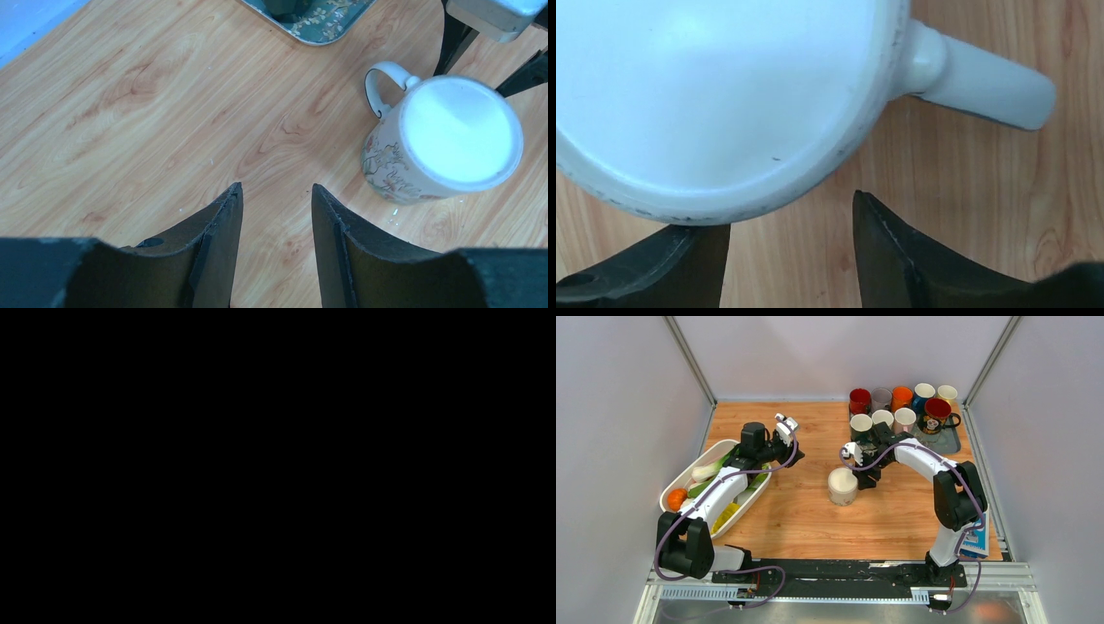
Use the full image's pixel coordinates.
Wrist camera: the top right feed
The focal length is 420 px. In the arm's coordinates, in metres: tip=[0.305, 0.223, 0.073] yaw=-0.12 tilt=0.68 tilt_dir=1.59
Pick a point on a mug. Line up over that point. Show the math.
Mug: pixel (685, 58)
Where the gripper would land: (794, 165)
Error right in the image ≈ -0.011 m
Error up in the image ≈ 0.049 m
Image right, in the arm's axes = (cos(yaw), sin(yaw)) = (cos(-0.12), sin(-0.12)) = (0.993, -0.120)
Image up, in the arm's axes = (-sin(yaw), cos(yaw)) = (0.120, 0.993)
Move = error right × image right + error up × image up = -0.011 × (0.993, -0.120) + 0.049 × (0.120, 0.993) = (-0.005, 0.050) m
New position = tip + move = (0.305, 0.223) + (-0.005, 0.050) = (0.300, 0.273) m
Length of the move = √((-0.005)² + 0.050²) = 0.050 m
Lined up before the move (within 0.02 m)? 0.050 ≥ 0.02, so no
